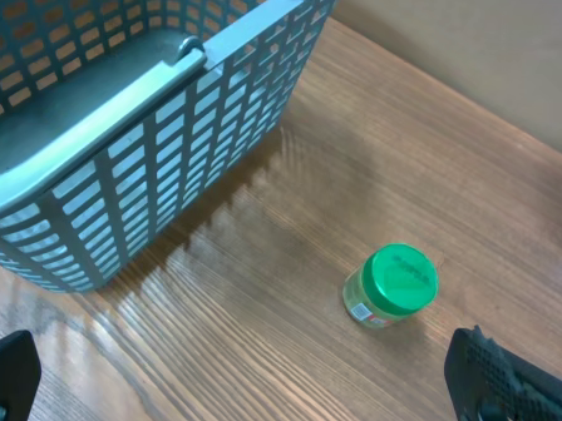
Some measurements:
**Question:** Operator check: the jar left or right of TCP?
**Answer:** right

**Question:** I need the approach-axis distance from the fingertips to the jar. (Unit: inches)
**Answer:** about 9.2 in

